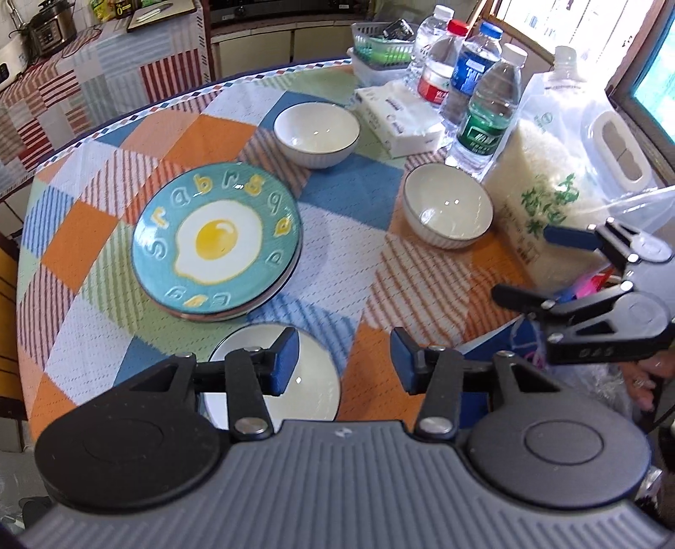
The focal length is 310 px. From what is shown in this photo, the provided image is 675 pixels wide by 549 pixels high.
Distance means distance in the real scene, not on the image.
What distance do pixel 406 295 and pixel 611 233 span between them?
0.773 ft

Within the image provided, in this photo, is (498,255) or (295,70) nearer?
(498,255)

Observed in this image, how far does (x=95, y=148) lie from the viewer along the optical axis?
42.8 cm

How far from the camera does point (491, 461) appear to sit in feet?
0.152

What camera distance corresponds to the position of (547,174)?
297 mm

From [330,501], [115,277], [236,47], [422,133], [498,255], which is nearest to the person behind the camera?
[330,501]

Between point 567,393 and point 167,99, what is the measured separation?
0.700m

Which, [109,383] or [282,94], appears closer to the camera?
[109,383]

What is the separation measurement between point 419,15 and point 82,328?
201.9cm

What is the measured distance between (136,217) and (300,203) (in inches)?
9.34

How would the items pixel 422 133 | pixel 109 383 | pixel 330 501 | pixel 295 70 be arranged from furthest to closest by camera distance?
pixel 295 70
pixel 422 133
pixel 109 383
pixel 330 501

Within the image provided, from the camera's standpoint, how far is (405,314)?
34.9 cm

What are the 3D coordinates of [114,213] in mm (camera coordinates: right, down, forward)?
(-333, -69, 370)

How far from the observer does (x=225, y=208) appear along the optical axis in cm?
36.2

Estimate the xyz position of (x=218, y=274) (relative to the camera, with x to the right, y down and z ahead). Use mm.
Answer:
(-133, 15, 323)

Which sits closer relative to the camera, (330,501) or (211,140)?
(330,501)

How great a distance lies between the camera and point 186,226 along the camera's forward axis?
1.135 feet

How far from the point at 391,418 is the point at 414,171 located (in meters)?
0.285

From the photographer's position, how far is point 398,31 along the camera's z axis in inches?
20.56

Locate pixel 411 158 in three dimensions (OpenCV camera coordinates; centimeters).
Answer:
(10.9, -16.1, 47.0)

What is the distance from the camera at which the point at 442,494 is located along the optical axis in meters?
0.041

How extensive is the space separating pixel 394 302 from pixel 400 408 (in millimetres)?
120

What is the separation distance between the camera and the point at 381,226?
0.402 m
